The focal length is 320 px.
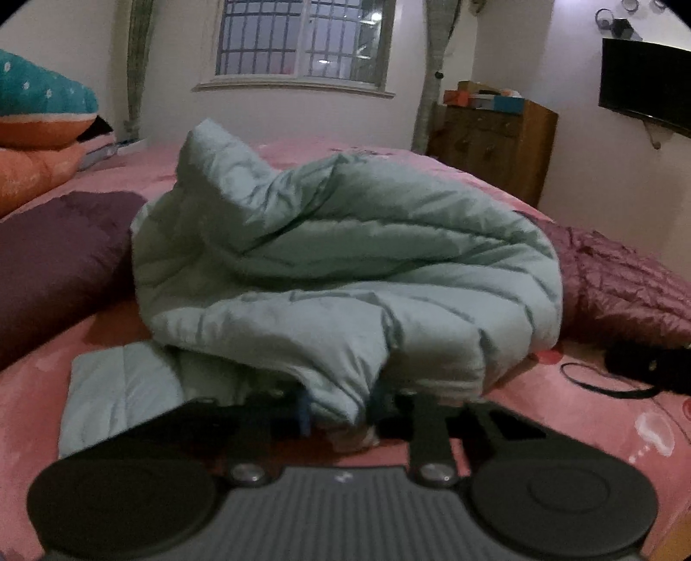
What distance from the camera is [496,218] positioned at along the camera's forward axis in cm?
22.3

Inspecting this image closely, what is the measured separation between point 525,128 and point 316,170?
1.734m

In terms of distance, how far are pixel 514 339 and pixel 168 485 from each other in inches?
7.27

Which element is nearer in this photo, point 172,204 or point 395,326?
point 395,326

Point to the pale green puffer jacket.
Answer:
(337,268)

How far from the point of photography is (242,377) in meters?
0.180

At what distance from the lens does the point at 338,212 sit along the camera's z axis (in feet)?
0.705

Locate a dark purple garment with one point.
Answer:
(56, 255)

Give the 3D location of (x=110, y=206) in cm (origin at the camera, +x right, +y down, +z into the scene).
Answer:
(-27.6, -11.6, 30.2)

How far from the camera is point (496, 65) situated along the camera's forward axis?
169.0 cm

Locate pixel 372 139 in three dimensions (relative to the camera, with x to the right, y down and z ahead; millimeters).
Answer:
(228, -1289, 2298)

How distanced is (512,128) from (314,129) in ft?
4.641

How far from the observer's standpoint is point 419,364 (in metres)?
0.163

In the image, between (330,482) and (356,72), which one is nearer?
(330,482)

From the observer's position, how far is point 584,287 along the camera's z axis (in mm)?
260

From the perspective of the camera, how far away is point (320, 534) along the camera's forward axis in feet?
0.149

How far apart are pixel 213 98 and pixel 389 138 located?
4.564 feet

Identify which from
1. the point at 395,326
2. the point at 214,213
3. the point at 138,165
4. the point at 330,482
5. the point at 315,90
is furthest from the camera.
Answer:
the point at 315,90

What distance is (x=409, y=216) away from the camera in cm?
21.4
